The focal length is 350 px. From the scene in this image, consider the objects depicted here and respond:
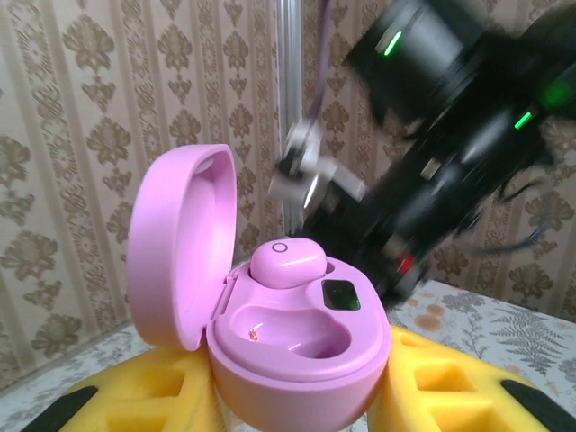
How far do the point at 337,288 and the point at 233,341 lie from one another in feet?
0.100

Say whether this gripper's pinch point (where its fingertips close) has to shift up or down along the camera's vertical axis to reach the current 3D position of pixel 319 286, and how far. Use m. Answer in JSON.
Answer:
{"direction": "up", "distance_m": 0.017}

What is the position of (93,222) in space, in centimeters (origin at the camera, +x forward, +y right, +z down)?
(54.3, -30.8, 1.0)

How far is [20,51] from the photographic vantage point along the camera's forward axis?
43.0 centimetres

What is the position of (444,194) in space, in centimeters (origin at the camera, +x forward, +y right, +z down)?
(20.0, 8.8, -1.2)

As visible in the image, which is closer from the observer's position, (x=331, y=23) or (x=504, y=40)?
(x=504, y=40)

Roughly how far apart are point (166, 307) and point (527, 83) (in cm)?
21.2

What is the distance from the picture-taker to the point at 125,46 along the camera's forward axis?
525mm

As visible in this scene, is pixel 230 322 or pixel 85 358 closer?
pixel 230 322

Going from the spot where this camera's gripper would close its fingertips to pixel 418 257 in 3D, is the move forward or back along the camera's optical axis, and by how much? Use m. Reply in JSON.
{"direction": "forward", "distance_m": 0.103}

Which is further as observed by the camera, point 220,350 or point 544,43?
point 544,43

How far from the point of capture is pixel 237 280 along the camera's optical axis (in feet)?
0.301

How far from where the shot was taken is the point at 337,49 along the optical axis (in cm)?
73.0

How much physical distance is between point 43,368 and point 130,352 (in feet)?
0.411

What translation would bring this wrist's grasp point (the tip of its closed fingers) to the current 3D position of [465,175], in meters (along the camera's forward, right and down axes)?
(0.106, 0.098, -0.058)

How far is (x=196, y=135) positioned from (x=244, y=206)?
207 millimetres

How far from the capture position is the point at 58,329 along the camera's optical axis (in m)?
0.531

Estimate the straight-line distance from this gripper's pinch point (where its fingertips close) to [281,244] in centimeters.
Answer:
2.7

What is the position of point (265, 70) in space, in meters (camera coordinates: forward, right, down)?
(0.767, -0.055, -0.320)

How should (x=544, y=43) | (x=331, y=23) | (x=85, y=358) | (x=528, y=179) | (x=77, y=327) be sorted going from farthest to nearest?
(x=331, y=23), (x=528, y=179), (x=77, y=327), (x=85, y=358), (x=544, y=43)

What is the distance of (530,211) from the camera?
60.2 cm

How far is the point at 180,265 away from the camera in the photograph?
78mm

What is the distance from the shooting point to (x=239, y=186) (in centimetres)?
78.1

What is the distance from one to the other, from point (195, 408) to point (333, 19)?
79.7 cm

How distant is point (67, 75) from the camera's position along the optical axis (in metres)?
0.475

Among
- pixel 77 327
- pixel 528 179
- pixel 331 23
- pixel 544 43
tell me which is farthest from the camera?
pixel 331 23

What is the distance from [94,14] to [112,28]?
0.027 meters
